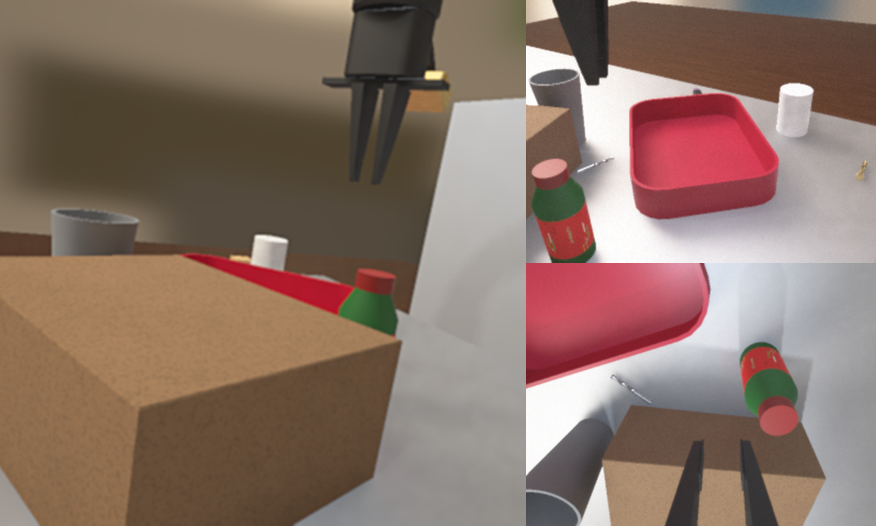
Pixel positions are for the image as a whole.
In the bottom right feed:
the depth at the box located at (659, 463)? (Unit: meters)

The camera is 0.255 m from the box located at (659, 463).

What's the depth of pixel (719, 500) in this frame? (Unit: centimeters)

Roughly 27.9 cm from the viewpoint.

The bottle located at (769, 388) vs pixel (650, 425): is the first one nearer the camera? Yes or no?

Yes

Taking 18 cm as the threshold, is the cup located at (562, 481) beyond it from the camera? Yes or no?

Yes

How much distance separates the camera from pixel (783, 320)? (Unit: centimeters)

The depth is 25.5 cm.

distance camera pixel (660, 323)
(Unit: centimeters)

Approximately 26.5 cm.

